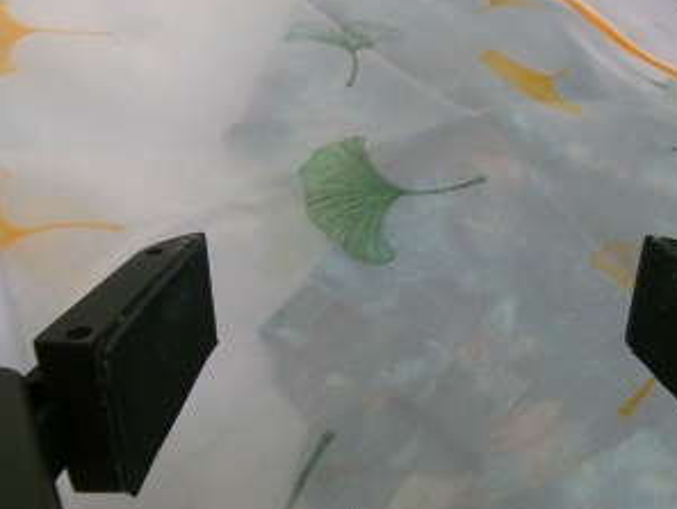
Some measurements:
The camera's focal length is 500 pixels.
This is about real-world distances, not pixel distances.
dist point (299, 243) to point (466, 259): 5 centimeters
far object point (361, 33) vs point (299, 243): Point (361, 33)
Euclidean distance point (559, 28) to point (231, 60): 21 centimeters
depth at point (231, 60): 23 centimeters
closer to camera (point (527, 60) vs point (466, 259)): Point (466, 259)
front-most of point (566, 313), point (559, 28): Point (566, 313)
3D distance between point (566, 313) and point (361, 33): 17 centimeters
